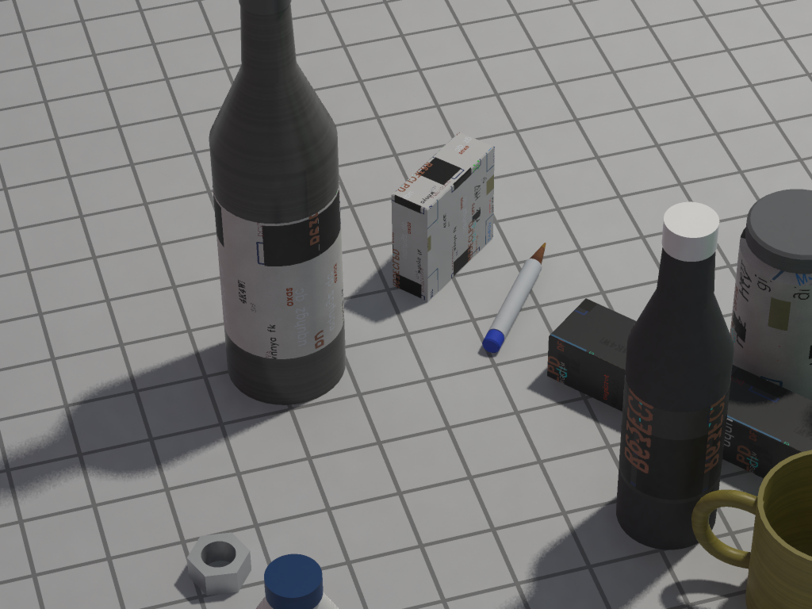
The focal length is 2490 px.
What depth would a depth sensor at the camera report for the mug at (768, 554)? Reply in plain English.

Roughly 1.39m.

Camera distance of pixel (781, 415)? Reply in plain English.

Roughly 1.51m.

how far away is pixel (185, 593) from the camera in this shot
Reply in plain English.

Depth: 1.45m.

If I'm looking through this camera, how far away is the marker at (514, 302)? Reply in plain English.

I'd say 1.62m.

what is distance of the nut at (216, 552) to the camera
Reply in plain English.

1.47m from the camera.

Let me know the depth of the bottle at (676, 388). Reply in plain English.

1.39m, roughly.

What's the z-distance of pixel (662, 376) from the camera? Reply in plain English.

I'd say 1.38m.

